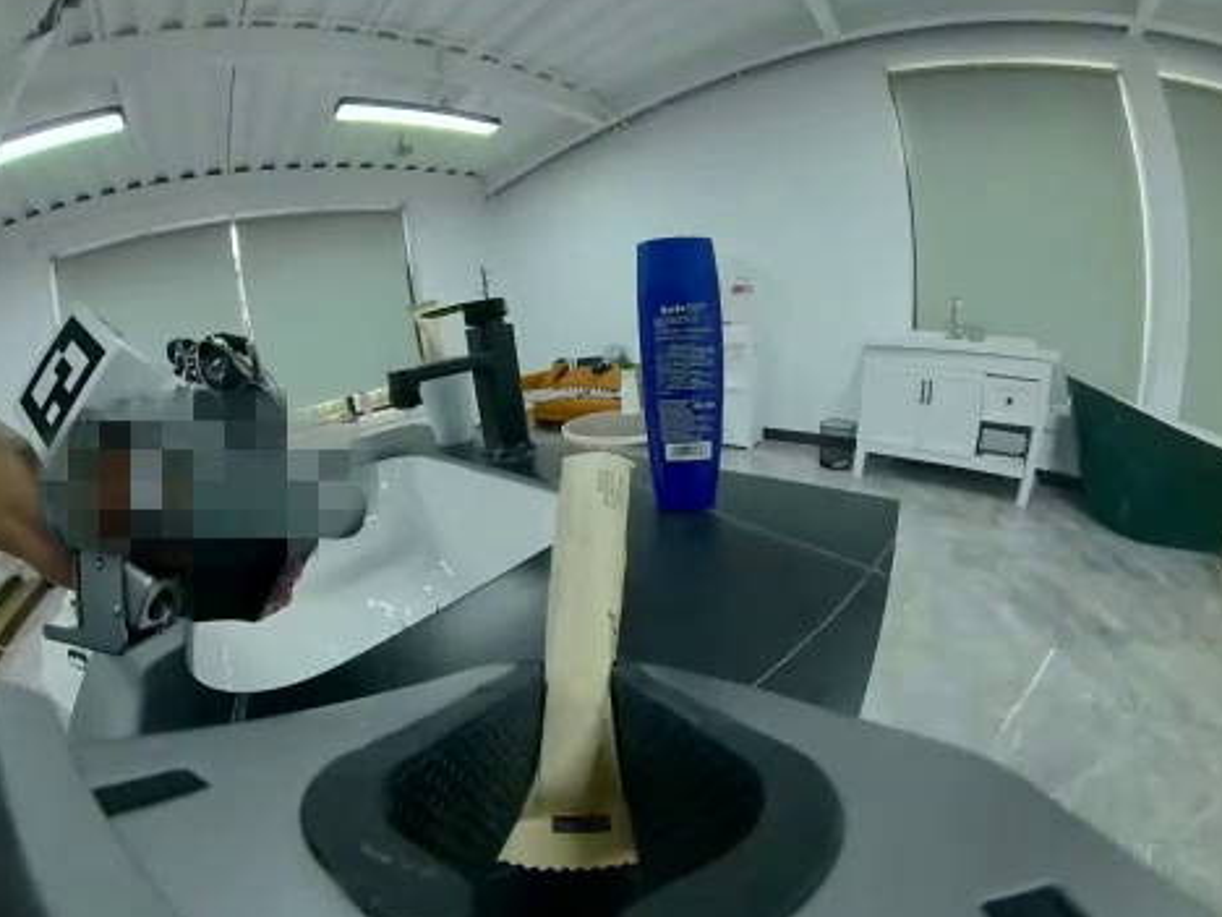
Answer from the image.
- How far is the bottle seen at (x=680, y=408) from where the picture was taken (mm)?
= 254
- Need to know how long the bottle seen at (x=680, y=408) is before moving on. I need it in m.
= 0.183
